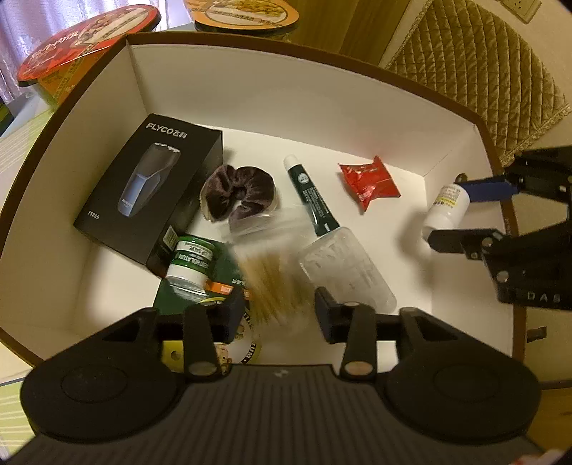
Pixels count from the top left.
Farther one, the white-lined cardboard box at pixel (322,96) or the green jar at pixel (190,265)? white-lined cardboard box
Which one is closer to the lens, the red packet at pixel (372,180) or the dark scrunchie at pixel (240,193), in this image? dark scrunchie
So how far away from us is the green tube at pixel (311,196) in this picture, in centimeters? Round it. 24
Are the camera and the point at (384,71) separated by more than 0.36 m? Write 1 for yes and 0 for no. 0
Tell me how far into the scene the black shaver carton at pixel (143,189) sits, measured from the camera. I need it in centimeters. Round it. 18
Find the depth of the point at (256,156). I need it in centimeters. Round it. 26
